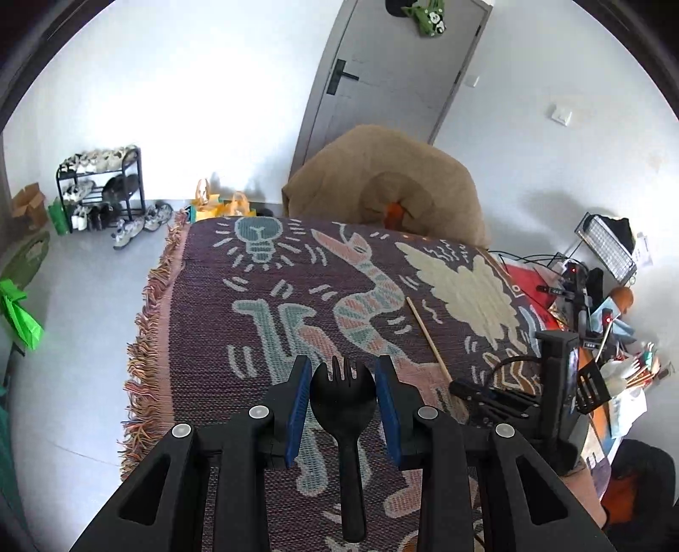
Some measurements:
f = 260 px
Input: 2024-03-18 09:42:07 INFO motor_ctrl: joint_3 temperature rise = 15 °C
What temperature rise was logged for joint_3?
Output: The logged temperature rise for joint_3 was 15 °C.
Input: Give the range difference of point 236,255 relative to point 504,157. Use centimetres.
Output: -65.1 centimeters.
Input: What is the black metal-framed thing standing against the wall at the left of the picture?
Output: It is a small rack holding shoes.
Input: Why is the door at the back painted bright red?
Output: The door isn't red; it is grey.
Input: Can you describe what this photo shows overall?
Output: The view looks over a table covered with a woven, fringed cloth in a room with white walls and a grey floor. Dark gripper fingers reach in from the bottom, and the right side is crowded with cables, equipment and assorted items. A door and a brown covered chair or similar shape are behind the table.
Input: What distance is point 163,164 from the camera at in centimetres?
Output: 120.1 centimeters.
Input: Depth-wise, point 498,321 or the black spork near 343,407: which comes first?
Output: The black spork near 343,407.
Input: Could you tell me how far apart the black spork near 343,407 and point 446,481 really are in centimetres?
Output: 5.3 centimeters.
